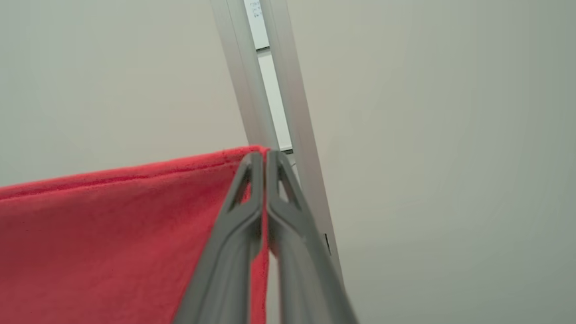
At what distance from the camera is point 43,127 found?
458 millimetres

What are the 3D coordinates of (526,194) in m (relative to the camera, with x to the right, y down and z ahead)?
(0.293, 0.040, 0.433)

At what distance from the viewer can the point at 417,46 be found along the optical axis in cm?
39.4

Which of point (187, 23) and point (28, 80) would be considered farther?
point (28, 80)

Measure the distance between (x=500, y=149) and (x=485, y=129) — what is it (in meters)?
0.03

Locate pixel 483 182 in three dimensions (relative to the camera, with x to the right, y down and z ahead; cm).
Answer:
(24.1, 2.4, 43.1)

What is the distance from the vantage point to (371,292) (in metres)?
0.49

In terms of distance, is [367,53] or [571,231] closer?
[367,53]

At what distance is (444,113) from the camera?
0.41 meters

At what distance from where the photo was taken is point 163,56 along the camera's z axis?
0.42 m

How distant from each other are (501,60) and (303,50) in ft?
0.75

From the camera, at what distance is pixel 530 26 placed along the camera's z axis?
1.242 ft

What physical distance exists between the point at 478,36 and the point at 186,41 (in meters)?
0.35

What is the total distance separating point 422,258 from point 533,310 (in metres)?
0.17

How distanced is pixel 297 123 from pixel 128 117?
0.24 meters

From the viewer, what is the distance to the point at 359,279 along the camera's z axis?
48.6cm

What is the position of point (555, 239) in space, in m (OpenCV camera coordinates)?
(0.337, 0.097, 0.446)

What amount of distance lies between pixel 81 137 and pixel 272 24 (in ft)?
1.07

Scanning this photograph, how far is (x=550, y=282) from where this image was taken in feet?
1.53

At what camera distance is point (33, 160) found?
474 mm

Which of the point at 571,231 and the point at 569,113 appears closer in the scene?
the point at 569,113
